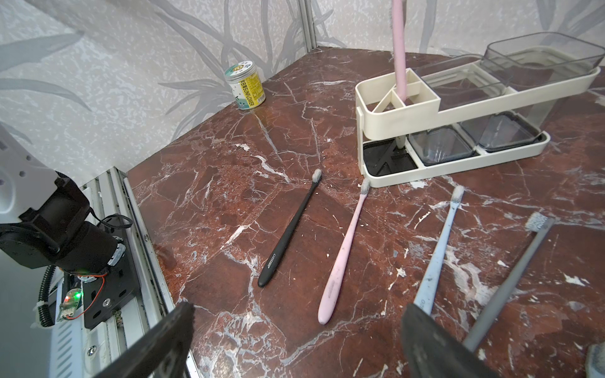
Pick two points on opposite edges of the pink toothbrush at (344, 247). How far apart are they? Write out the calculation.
Real size ≈ 18.5 cm
Opposite edges: (321, 323), (366, 179)
Size in pixels = sqrt((366 - 321)^2 + (323 - 179)^2) = 151 px
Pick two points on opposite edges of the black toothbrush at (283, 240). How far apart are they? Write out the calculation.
Real size ≈ 18.2 cm
Opposite edges: (260, 287), (319, 169)
Size in pixels = sqrt((319 - 260)^2 + (287 - 169)^2) = 132 px
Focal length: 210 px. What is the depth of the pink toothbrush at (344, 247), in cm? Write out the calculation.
Distance from the camera = focal length * real size / size in pixels = 210 * 18.5 / 151 = 25.7 cm
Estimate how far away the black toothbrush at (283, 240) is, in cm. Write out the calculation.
Distance from the camera = focal length * real size / size in pixels = 210 * 18.2 / 132 = 29.0 cm
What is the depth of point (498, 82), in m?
0.24
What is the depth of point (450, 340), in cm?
7.1
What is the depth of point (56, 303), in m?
0.33
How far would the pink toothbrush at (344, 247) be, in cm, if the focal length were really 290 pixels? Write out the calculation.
Distance from the camera = focal length * real size / size in pixels = 290 * 18.5 / 151 = 35.5 cm
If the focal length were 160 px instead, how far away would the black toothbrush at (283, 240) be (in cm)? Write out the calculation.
Distance from the camera = focal length * real size / size in pixels = 160 * 18.2 / 132 = 22.1 cm
